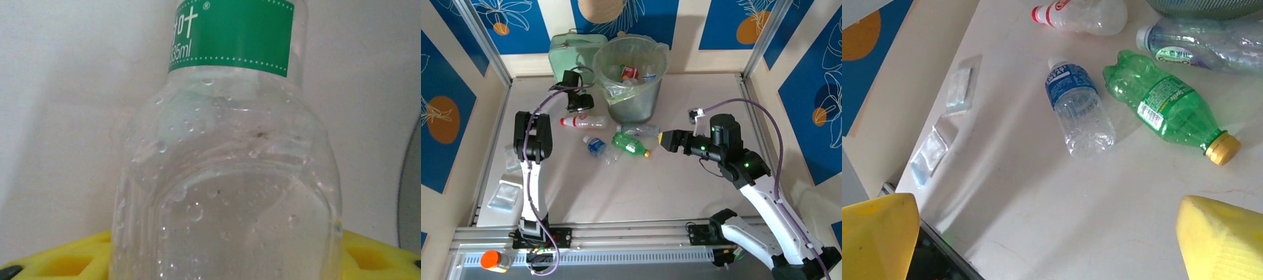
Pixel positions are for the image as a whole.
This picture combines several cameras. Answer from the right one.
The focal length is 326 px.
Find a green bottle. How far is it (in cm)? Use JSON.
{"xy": [1165, 107], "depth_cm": 32.5}
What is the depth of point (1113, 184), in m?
0.39
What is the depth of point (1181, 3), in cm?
36.1
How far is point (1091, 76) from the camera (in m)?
0.48
